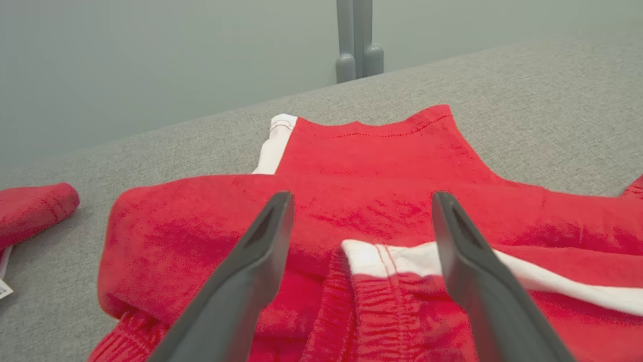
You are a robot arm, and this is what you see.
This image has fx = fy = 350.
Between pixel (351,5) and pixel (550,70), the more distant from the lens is pixel (351,5).
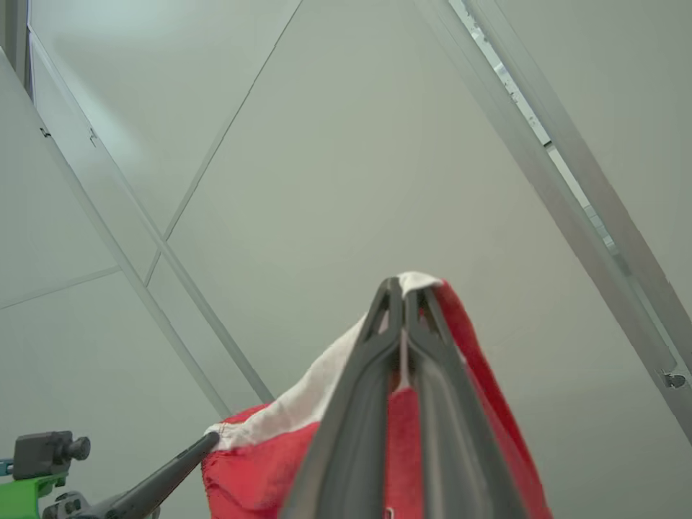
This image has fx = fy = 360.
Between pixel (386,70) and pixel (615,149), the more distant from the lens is pixel (386,70).
